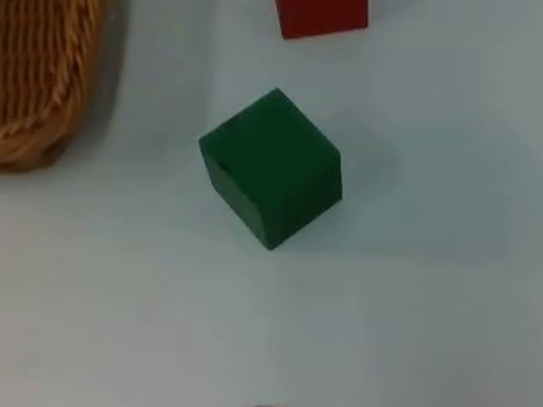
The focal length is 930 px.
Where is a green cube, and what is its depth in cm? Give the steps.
Location: (273, 164)
Opposite edges: (236, 116), (313, 219)
Size in the image = √((313 − 236)² + (219 − 116)²) = 129 px
Physical size ≈ 6.5 cm
Depth = focal length × physical size ÷ size in the image = 930 × 6.5 ÷ 129 = 46.9 cm
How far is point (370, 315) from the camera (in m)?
0.454
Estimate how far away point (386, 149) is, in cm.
49.7
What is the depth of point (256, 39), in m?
0.532
